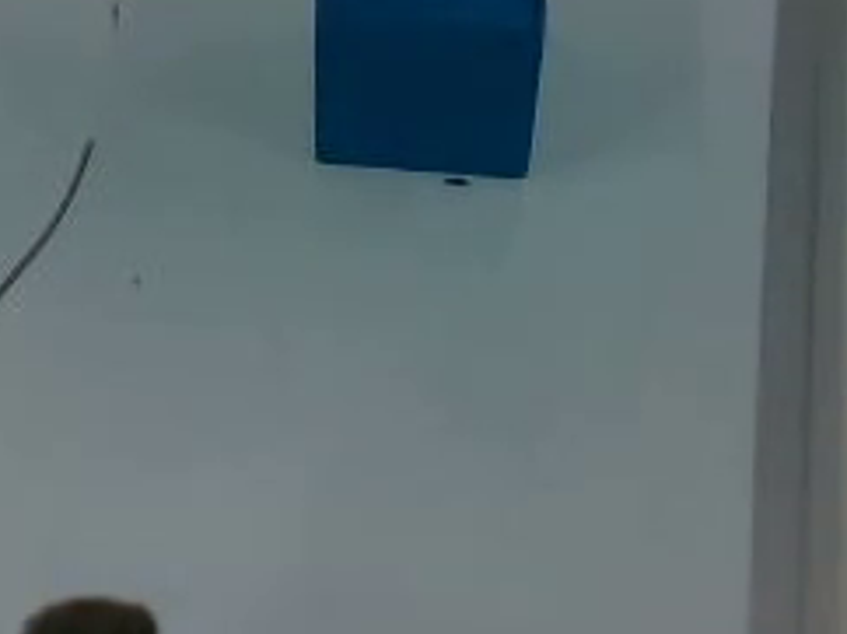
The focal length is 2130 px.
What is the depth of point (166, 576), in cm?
41.7
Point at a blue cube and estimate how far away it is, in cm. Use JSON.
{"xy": [428, 15], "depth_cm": 44.4}
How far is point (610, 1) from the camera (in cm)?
51.5
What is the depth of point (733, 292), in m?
0.456
